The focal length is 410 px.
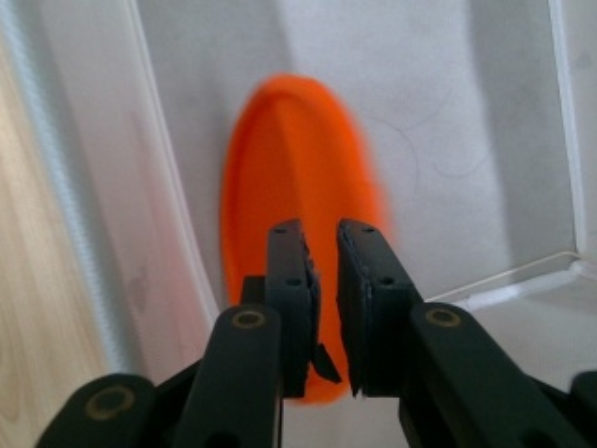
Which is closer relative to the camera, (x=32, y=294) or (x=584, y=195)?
(x=32, y=294)

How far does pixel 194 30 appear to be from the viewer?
0.797 feet

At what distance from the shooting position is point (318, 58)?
25.7 cm

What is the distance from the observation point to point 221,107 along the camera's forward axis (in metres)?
0.252

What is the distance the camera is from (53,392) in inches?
10.34

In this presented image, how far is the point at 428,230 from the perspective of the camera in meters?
0.284

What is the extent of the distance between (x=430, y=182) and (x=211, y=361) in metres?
0.246

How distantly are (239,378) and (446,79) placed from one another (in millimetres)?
266

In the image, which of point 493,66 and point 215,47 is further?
point 493,66

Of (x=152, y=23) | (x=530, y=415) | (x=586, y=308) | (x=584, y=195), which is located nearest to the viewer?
(x=530, y=415)

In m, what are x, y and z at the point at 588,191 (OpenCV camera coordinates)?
(0.204, -0.023, 0.289)

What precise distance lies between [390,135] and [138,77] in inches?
6.41

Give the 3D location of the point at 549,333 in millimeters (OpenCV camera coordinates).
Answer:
(156, 68, 254)

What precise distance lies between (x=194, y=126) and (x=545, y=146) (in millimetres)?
241

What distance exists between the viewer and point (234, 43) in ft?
0.813

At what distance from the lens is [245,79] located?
252 mm

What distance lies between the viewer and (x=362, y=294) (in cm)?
7.9

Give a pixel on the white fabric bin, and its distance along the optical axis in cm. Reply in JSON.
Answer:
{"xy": [489, 112], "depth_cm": 27.9}

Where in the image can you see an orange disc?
[293, 187]
